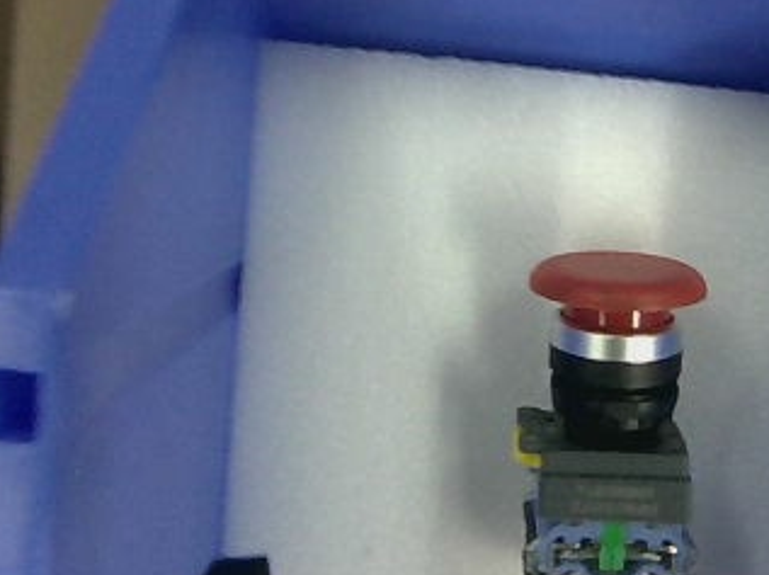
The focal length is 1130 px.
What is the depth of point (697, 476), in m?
0.27
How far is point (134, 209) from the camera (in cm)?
18.5
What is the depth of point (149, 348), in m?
0.20
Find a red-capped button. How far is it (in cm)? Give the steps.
Location: (605, 289)
Opposite edges: (529, 285), (701, 299)
Size in pixels = sqrt((701 - 529)^2 + (299 - 285)^2) = 173 px
Actual size: about 3.7 cm
Distance from the camera = focal length * actual size / size in pixels = 1130 * 3.7 / 173 = 24.2 cm
